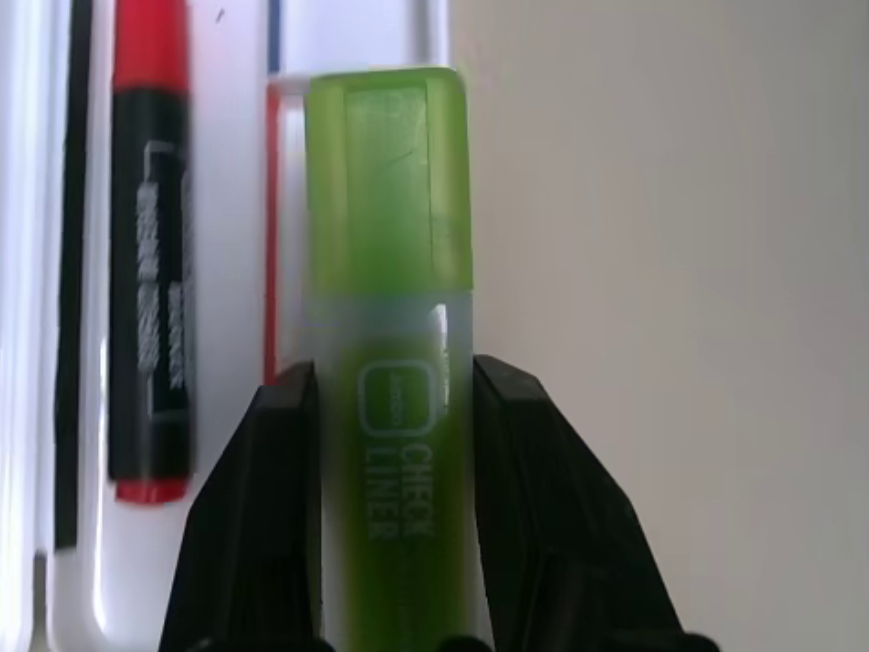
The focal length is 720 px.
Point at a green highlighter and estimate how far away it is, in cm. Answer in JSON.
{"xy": [391, 304], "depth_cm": 11.5}
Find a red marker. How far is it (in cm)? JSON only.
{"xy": [148, 247], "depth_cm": 15.7}
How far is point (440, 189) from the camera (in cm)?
11.6
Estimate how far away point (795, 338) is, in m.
0.150
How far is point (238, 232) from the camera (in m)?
0.167
